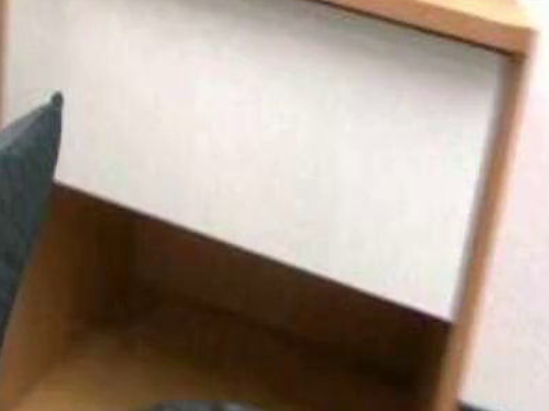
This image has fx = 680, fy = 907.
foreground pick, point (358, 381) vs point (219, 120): point (219, 120)
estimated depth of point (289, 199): 48.4 cm
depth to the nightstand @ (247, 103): 47.1 cm
